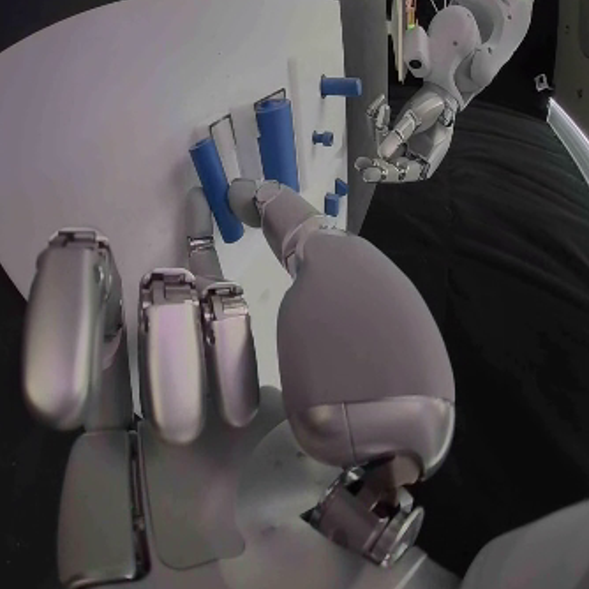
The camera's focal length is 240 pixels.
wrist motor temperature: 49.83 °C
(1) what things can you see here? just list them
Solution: two metallic robot hands, blue cylinders and smaller blue pieces, a white surface, black fabric
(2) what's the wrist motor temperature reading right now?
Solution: the wrist motor temperature reads 49.83 °c.
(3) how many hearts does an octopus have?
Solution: an octopus has three hearts.
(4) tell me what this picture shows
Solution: a silvery robot hand pinches a blue cylinder over a white surface with other blue pieces on it, while another robot hand hovers nearby against a dark background.
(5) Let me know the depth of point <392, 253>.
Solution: Point <392, 253> sits about 0.932 meters away.
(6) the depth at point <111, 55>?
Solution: Looks like 0.061 meters.
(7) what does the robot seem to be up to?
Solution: picking up a blue cylinder
